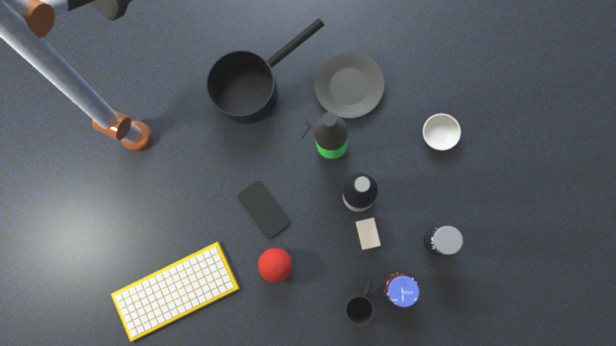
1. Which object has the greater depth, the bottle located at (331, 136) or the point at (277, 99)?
the point at (277, 99)
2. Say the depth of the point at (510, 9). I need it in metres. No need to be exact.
~1.4 m
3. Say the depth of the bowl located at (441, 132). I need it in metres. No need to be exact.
~1.4 m
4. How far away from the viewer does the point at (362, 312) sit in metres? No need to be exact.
~1.3 m
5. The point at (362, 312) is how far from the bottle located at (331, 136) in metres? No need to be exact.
~0.5 m
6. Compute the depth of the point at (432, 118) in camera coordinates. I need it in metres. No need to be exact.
~1.3 m
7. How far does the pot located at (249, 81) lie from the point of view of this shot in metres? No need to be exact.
~1.4 m
